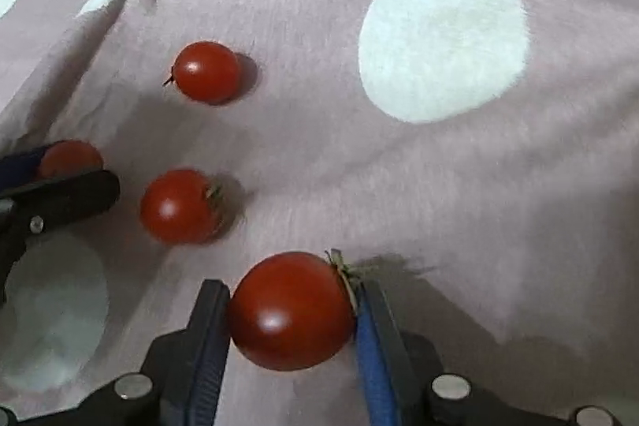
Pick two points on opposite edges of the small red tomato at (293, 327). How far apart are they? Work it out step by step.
Physical span ≈ 2.8 cm
Endpoints: (271, 256), (306, 367)
Span in the image = √((306 − 271)² + (367 − 256)²) = 116 px
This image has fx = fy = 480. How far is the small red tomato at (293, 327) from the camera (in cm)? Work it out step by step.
Depth = focal length × physical span ÷ span in the image = 480 × 2.8 ÷ 116 = 11.6 cm
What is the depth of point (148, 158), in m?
0.204
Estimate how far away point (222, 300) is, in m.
0.110
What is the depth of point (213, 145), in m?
0.198
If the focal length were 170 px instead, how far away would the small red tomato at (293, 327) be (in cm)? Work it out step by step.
Depth = focal length × physical span ÷ span in the image = 170 × 2.8 ÷ 116 = 4.1 cm
